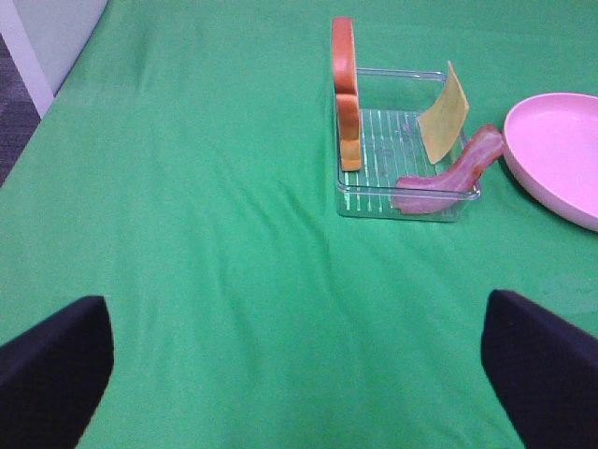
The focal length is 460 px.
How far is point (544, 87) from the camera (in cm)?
62.3
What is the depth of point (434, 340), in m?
0.384
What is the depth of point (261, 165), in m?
0.505
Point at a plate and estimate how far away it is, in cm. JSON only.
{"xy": [551, 128], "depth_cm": 56.0}
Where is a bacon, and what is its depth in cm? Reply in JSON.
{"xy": [487, 145], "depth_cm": 42.8}
